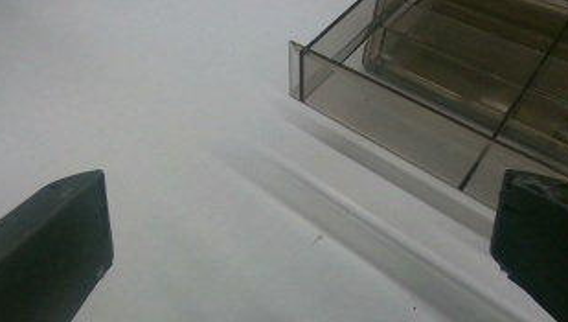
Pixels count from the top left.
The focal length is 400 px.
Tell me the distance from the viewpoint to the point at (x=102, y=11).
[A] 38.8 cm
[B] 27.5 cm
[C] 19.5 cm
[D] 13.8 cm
B
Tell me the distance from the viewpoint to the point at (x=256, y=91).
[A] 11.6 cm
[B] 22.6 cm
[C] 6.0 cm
B
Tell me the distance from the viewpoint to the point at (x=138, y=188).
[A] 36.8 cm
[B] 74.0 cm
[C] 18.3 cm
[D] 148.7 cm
C
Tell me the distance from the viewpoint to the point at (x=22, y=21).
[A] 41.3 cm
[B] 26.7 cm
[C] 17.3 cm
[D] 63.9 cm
B
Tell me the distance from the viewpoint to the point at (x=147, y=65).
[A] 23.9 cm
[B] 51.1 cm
A
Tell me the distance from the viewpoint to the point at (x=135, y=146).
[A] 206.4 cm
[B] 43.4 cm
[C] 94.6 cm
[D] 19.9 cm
D
